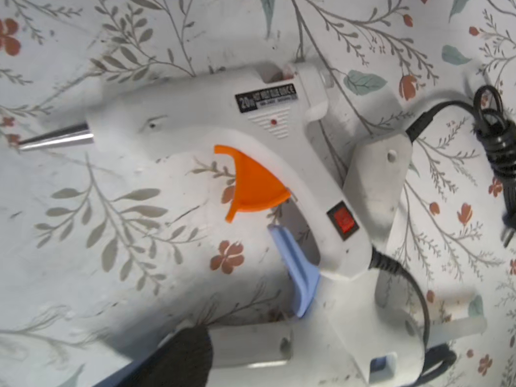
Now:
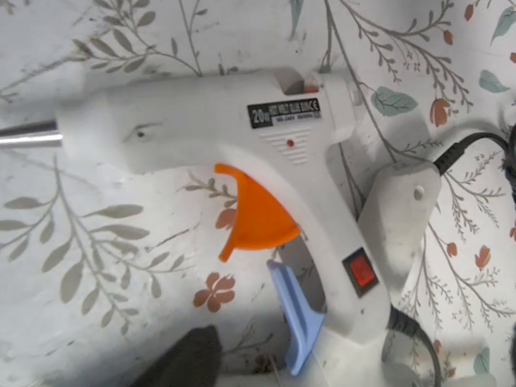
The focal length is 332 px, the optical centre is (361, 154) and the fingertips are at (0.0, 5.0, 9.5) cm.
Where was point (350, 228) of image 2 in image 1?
[332, 188]
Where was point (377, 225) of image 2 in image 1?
[358, 186]
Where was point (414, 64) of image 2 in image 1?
[379, 47]
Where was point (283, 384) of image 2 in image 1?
[292, 325]
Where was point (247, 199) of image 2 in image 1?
[242, 172]
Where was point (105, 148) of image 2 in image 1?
[126, 141]
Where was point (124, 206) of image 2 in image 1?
[145, 190]
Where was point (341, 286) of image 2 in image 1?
[327, 233]
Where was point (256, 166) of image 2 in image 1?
[247, 143]
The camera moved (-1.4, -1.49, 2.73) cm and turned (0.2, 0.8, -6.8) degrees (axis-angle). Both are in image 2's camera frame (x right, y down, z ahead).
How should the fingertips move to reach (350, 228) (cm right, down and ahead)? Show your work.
Same point in image 1: (332, 188)
Lens distortion: small
Corrected for the turn = (332, 188) rotated by (-0.2, -0.8, 6.8) degrees = (323, 185)
Parallax in y = 185 − 228 = -43 px
Pixels from centre = 185 − 154 = 31 px
Depth = (focal length × move down − pixels from centre × move ahead) / parallax = (332 × (-1.49) − 31 × 2.73) / (-43) = (-494.68 − 84.63) / (-43) = -579.31 / (-43) = 13.5 cm
Right of the camera ≈ -0.4 cm
Down from the camera ≈ 2.8 cm
From the fingertips = (right, down, depth) − fingertips = (-0.4, 2.8, 13.5) − (0.0, 5.0, 9.5) = (-0.4, -2.2, 4.0) cm
Between the fingers? no
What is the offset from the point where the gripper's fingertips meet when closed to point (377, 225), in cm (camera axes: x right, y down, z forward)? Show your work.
Same point in image 1: (358, 186)
Lens distortion: small
Corrected for the turn = (358, 186) rotated by (-0.2, -0.8, 6.8) degrees = (350, 186)
Parallax in y = 186 − 225 = -39 px
Pixels from centre = 186 − 154 = 32 px
Depth = (focal length × move down − pixels from centre × move ahead) / parallax = (332 × (-1.49) − 32 × 2.73) / (-39) = (-494.68 − 87.36) / (-39) = -582.04 / (-39) = 14.9 cm
Right of the camera ≈ 0.7 cm
Down from the camera ≈ 3.0 cm
From the fingertips = (right, down, depth) − fingertips = (0.7, 3.0, 14.9) − (0.0, 5.0, 9.5) = (0.7, -2.0, 5.4) cm
Between the fingers? no
